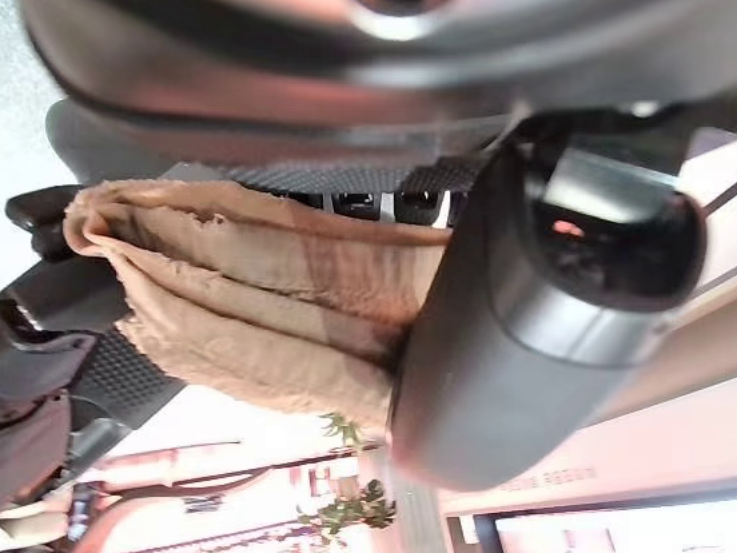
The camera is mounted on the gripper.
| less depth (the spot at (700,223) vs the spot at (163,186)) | The spot at (700,223) |
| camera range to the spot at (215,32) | 0.05 m |
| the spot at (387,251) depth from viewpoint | 0.09 m |
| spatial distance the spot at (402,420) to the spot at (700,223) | 0.07 m |
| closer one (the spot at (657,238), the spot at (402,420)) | The spot at (657,238) |
